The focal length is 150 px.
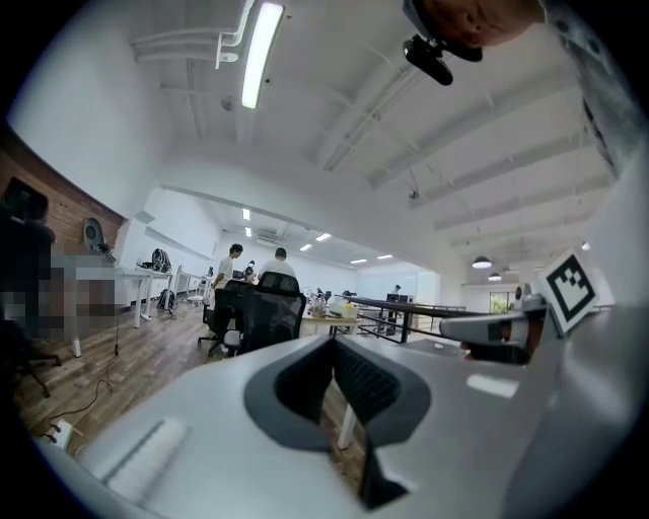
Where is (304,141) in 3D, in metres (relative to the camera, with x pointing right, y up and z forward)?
(-0.451, 2.105, 2.341)

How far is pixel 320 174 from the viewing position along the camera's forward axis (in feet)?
9.251

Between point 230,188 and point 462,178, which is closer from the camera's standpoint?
point 230,188

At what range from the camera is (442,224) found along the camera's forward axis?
4.172 m

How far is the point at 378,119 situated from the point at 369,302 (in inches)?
100.77

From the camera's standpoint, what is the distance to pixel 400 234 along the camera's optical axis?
375.2cm

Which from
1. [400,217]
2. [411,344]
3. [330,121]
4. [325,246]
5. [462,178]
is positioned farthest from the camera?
[325,246]

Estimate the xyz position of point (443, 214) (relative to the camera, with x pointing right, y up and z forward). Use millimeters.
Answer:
(3405, 1314, 3873)

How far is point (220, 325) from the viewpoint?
1.469 metres

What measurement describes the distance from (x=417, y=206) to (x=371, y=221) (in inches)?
61.83

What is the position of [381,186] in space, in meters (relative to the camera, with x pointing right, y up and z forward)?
(1.158, 1.614, 3.131)

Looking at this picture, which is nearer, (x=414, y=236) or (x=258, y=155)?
(x=258, y=155)

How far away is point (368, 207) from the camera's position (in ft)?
10.864

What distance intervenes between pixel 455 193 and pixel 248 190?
443.4cm

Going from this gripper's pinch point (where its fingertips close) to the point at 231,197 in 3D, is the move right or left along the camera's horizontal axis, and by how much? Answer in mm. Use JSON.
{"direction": "left", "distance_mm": 1553}

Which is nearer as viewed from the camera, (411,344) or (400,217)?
(411,344)

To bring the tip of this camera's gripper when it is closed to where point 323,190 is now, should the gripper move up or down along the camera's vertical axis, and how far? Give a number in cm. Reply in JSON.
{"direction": "up", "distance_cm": 138.3}

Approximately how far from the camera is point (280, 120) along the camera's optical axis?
1.880m

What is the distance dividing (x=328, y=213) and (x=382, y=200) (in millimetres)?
1622

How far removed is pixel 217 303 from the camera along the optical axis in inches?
55.64

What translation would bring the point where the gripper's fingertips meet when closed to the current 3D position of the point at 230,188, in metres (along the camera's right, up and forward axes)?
(-1.592, 1.178, 1.961)

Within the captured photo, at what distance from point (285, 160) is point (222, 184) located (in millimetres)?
1204

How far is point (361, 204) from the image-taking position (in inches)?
126.75

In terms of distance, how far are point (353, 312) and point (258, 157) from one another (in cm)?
297.7

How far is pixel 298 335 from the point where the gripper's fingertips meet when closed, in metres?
1.224

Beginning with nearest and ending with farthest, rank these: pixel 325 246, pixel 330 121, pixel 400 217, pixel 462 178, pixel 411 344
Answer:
1. pixel 411 344
2. pixel 330 121
3. pixel 462 178
4. pixel 400 217
5. pixel 325 246

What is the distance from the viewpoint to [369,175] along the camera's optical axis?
10.369 feet
